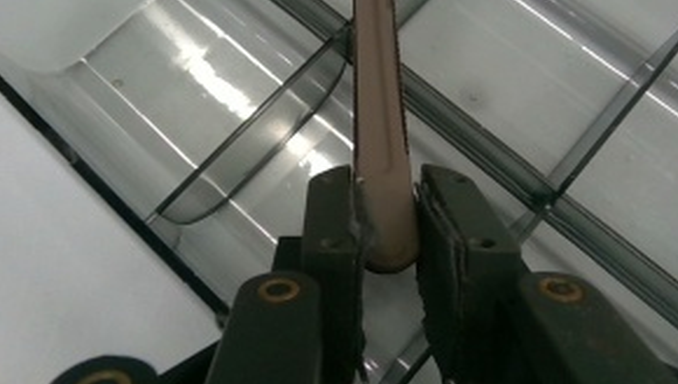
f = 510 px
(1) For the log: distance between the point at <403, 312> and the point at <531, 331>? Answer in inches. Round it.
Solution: Just about 2 inches.
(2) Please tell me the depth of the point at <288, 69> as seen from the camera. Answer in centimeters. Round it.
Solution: Estimated at 14 centimeters.
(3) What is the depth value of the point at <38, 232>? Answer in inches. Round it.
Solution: Its depth is about 5 inches.
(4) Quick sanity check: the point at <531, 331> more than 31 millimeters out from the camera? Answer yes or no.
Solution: Yes.
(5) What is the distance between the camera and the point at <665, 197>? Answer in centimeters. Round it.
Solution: It's roughly 13 centimeters from the lens.
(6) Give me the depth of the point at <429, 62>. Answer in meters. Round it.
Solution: That's 0.14 meters.
